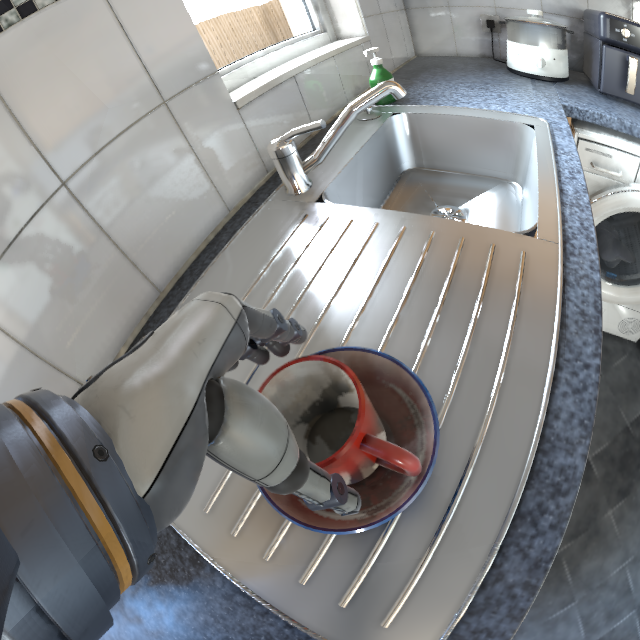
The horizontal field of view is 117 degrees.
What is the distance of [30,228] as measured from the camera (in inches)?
10.39

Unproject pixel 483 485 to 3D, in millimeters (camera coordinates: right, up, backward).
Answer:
(133, -135, -207)

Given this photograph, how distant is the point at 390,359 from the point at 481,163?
664 millimetres

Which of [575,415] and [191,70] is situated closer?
[575,415]

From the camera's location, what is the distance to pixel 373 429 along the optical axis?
193 millimetres

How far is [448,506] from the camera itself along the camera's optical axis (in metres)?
0.21

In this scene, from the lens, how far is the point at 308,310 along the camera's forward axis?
363 mm

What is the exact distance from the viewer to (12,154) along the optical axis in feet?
0.68

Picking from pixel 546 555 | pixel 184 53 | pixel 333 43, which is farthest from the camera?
pixel 333 43

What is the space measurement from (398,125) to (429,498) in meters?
0.77

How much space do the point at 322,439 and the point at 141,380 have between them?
21.2 cm

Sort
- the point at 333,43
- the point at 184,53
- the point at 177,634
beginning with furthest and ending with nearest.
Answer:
the point at 333,43 > the point at 184,53 > the point at 177,634

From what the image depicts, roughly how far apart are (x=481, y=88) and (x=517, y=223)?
0.49 meters

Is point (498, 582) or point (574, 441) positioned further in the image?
point (574, 441)

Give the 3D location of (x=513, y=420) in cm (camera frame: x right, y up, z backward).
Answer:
(16.8, -8.7, -22.7)

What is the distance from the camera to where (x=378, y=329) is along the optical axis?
0.32 m

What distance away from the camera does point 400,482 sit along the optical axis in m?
0.21

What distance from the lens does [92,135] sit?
0.29 m

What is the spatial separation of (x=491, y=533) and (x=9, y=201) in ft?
1.99

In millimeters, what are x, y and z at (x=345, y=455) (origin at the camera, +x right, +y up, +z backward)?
(14, -76, -165)

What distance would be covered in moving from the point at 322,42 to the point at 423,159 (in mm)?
541

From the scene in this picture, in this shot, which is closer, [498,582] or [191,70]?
[498,582]

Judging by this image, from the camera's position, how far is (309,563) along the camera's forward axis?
20.9 centimetres
